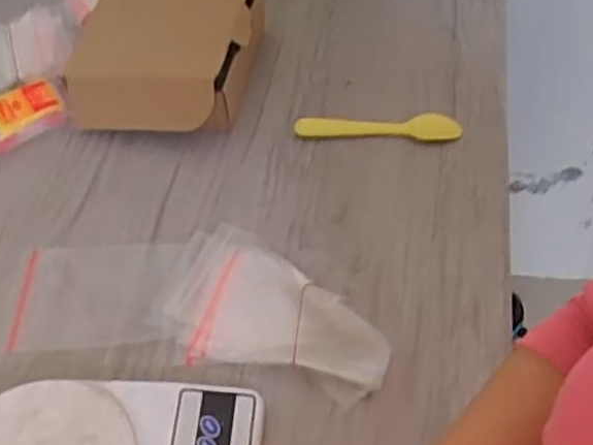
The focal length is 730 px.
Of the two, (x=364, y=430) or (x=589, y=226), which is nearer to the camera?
(x=364, y=430)

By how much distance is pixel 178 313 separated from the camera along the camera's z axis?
0.57 m

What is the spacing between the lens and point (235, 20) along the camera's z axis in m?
0.71

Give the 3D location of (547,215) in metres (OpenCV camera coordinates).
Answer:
(0.418, -0.012, 1.200)

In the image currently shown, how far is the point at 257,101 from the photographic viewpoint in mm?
706

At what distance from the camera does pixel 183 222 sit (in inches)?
25.07

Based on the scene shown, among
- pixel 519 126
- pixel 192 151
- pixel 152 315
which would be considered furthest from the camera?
pixel 519 126

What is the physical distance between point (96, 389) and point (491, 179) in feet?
1.24

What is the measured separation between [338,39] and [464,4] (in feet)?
0.52

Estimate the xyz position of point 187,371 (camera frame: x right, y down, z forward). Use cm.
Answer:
(-8.4, 11.4, 55.8)

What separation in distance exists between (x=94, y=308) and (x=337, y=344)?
0.658 feet

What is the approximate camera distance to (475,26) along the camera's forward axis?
31.10 inches

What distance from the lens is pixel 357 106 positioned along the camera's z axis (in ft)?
2.44

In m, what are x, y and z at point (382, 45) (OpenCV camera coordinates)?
(0.091, -0.186, 0.770)

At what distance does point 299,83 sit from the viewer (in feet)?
2.40

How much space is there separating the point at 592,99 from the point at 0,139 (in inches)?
29.91

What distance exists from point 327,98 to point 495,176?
0.632 feet

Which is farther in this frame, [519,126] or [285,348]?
[519,126]

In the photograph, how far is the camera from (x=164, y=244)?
2.068 feet

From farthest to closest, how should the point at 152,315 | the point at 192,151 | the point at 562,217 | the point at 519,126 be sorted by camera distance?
the point at 562,217
the point at 519,126
the point at 192,151
the point at 152,315

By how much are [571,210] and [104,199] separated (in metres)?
0.81

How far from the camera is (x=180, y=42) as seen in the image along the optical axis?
679 mm

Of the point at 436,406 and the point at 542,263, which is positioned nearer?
the point at 436,406
